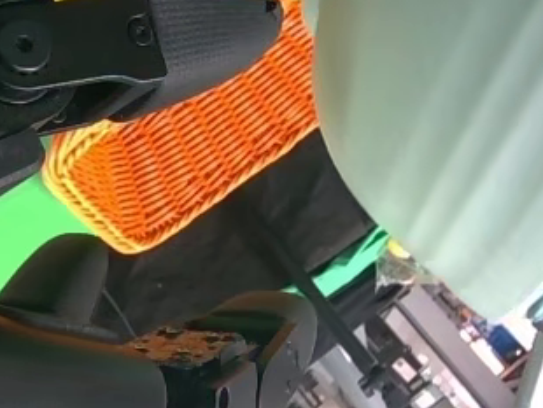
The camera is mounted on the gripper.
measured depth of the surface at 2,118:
7.8 cm
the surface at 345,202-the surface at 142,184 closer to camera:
the surface at 142,184
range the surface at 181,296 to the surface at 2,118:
87.9 cm
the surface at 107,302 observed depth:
93.5 cm
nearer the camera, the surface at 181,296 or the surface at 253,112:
the surface at 253,112
